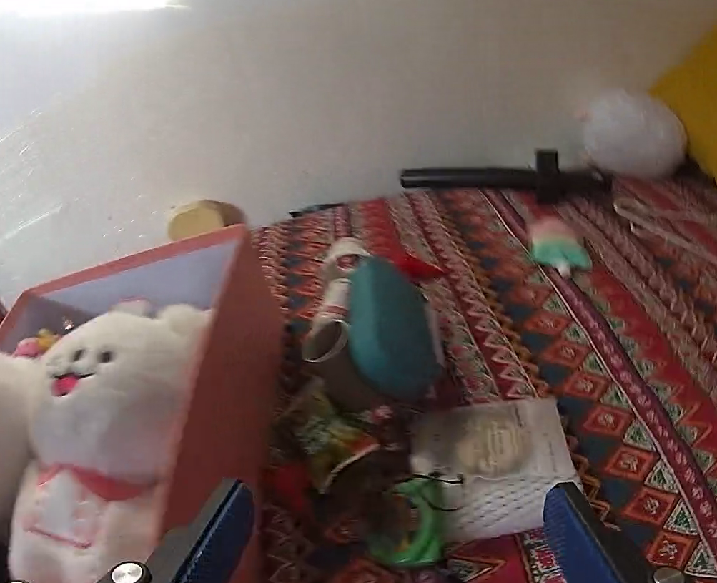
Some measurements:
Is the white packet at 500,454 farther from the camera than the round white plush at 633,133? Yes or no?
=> No
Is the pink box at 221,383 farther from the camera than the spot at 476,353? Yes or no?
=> No
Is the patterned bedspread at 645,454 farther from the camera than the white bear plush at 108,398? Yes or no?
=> Yes
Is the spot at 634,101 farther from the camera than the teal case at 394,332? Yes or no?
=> Yes
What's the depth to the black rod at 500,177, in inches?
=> Roughly 22.5 in
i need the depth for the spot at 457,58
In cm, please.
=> Roughly 57.5 cm
